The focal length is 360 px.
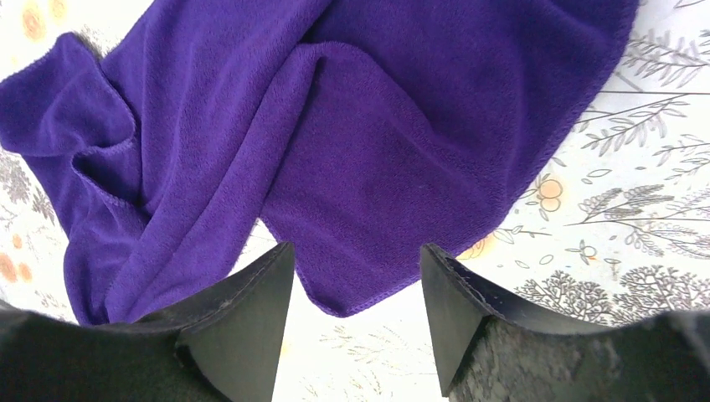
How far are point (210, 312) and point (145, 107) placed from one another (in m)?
0.25

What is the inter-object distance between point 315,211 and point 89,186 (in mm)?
205

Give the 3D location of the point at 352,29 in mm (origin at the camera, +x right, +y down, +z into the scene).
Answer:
(-3, -97, 199)

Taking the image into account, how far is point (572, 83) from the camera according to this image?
16.6 cm

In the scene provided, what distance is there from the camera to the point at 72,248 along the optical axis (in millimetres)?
310

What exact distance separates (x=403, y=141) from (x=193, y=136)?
0.464ft

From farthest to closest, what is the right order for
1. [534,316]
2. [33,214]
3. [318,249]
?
[33,214] > [318,249] > [534,316]

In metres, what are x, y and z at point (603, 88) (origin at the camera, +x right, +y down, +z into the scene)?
(0.112, -0.054, 0.164)

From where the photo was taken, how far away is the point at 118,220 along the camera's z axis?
0.28 meters

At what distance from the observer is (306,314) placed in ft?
0.86

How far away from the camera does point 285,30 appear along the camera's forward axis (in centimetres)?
20.0

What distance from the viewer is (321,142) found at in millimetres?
226

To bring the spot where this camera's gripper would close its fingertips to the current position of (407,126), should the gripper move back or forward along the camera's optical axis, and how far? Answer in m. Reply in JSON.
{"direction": "forward", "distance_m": 0.048}

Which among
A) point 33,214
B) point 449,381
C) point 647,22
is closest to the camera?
point 449,381

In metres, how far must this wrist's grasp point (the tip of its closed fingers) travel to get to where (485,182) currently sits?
0.08

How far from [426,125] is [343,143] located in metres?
0.05

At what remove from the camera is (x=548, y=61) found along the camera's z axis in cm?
16.8

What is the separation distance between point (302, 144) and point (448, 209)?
0.328ft

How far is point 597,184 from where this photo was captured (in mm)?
173

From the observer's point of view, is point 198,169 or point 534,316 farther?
point 198,169

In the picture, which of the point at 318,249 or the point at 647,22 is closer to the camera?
the point at 647,22

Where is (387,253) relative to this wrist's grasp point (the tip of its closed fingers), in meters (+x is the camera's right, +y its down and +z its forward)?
(0.019, 0.012, 0.072)

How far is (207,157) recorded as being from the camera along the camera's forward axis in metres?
0.24

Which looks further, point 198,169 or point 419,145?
point 198,169

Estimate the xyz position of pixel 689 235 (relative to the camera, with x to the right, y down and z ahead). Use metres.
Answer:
(0.150, 0.014, 0.163)

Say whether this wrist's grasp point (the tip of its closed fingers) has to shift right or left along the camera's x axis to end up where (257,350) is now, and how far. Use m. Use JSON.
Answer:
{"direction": "left", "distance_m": 0.026}

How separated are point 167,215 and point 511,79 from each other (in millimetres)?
241
